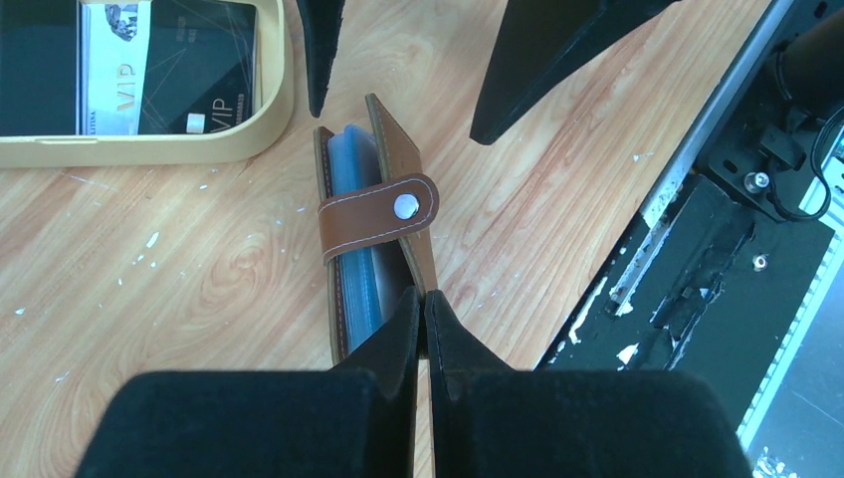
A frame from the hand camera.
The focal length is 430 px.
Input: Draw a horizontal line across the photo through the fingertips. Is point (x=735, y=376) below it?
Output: Yes.
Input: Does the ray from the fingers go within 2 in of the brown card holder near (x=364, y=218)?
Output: Yes.
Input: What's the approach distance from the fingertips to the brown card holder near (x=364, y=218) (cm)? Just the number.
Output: 2.1
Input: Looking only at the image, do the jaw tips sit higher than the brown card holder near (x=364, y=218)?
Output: No.
